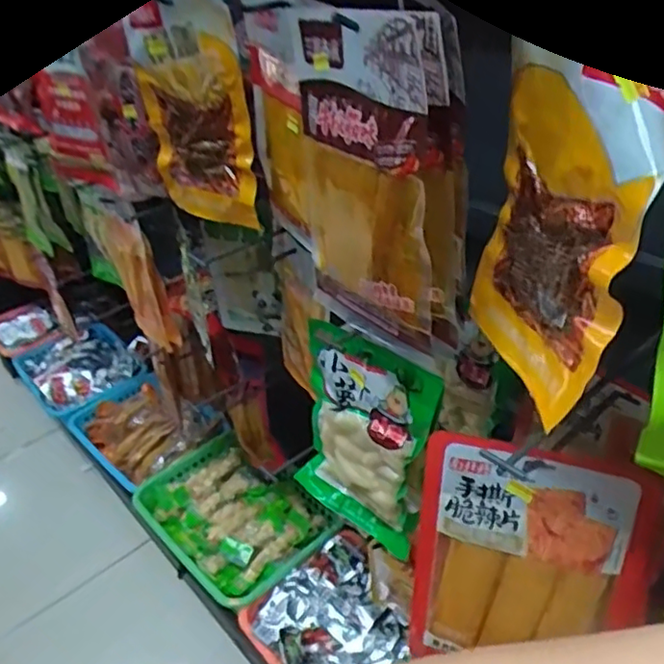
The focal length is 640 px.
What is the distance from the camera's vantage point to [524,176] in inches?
17.35

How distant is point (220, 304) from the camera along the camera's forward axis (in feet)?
3.309

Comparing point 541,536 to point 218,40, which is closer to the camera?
point 541,536

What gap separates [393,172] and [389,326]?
5.57 inches

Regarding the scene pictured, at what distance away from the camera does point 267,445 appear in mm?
1225

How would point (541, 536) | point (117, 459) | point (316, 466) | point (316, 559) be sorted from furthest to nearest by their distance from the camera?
point (117, 459), point (316, 559), point (316, 466), point (541, 536)

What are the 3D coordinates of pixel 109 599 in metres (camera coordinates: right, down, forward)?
(-0.555, 0.665, 1.583)

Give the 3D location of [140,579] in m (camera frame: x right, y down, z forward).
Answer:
(-0.489, 0.632, 1.619)

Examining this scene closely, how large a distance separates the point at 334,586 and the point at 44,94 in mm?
933

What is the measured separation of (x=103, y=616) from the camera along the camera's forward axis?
1.587 metres

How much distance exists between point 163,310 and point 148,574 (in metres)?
0.928

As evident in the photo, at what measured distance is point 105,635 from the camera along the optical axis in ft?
5.268

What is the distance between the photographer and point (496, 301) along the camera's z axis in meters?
0.501

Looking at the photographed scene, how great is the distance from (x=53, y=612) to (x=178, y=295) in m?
0.880

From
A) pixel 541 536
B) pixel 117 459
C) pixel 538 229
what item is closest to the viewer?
pixel 538 229

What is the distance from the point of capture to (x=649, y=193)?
32.6cm

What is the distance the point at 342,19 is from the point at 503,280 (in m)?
0.222

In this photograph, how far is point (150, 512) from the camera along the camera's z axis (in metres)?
1.343

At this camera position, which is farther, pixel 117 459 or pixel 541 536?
pixel 117 459

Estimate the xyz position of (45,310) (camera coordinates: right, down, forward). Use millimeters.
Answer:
(-810, -61, 1796)

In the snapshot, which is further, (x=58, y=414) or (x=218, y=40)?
(x=58, y=414)

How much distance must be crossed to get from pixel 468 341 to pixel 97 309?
148.9 centimetres

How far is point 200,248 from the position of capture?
930 mm
